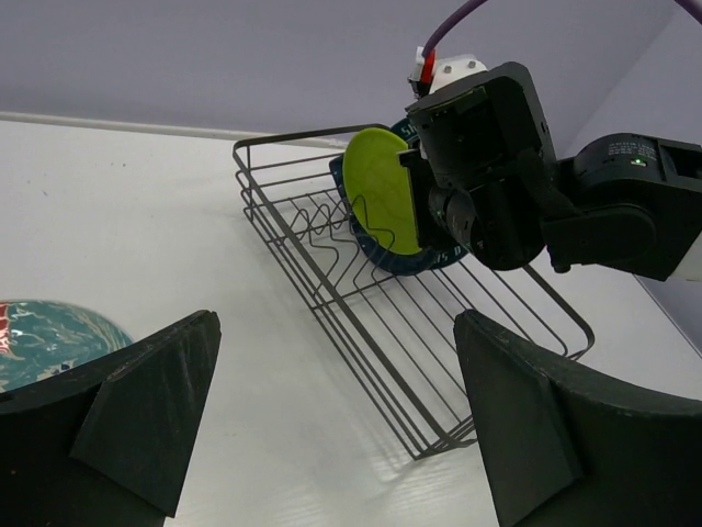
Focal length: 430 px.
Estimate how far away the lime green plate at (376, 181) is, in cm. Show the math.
Real span ≈ 14.4 cm
Edge pixels: (371, 128), (386, 249)
Apparent span = √((386 - 371)² + (249 - 128)²) = 122 px
Distance = focal length · real span / apparent span = 430 · 14.4 / 122 = 50.8 cm
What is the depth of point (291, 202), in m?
0.62
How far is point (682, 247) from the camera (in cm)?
23.2
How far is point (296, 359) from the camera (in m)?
0.46
